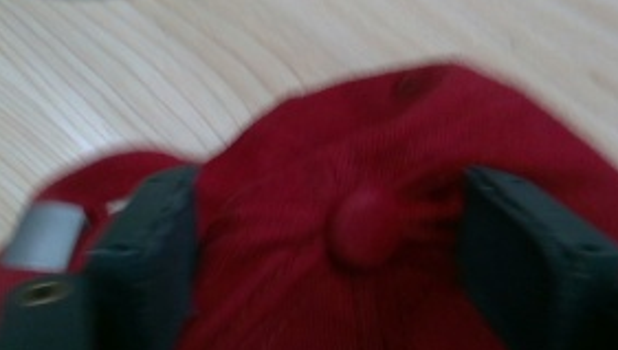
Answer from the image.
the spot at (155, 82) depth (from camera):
18.8 cm
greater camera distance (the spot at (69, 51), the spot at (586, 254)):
the spot at (69, 51)
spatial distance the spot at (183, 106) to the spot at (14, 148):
6.2 cm
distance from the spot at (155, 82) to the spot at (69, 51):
3.9 cm
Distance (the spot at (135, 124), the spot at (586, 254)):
15.5 cm
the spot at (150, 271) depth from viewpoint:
6.7 cm
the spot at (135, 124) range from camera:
17.8 cm
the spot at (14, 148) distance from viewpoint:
16.7 cm
